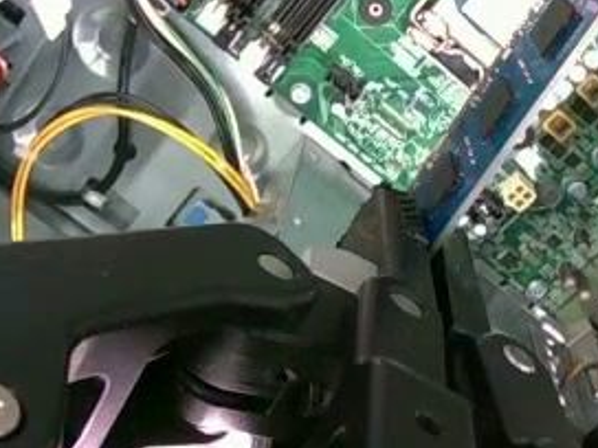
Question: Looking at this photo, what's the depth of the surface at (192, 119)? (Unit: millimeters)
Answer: 366 millimeters or so.

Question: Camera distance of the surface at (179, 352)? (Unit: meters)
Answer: It's roughly 0.107 meters from the lens.

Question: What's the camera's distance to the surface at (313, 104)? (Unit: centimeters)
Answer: Roughly 35.1 centimeters.

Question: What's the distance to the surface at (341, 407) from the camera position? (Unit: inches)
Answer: Somewhere near 3.8 inches.

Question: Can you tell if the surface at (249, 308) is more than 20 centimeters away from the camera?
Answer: No

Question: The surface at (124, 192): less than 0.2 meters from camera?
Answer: No

